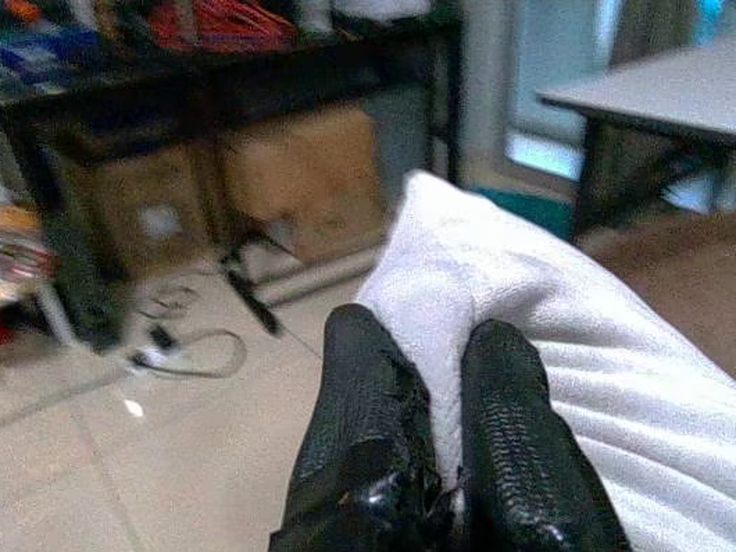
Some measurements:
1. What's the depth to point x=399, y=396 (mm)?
I'd say 66 mm.
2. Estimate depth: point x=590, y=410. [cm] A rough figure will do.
Point x=590, y=410 sits about 10 cm away.
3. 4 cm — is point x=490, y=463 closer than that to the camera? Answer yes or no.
no
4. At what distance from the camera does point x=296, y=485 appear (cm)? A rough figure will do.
Point x=296, y=485 sits about 6 cm away.
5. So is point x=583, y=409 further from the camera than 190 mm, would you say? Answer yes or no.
no
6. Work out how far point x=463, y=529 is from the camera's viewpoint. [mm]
The camera is 62 mm from point x=463, y=529.
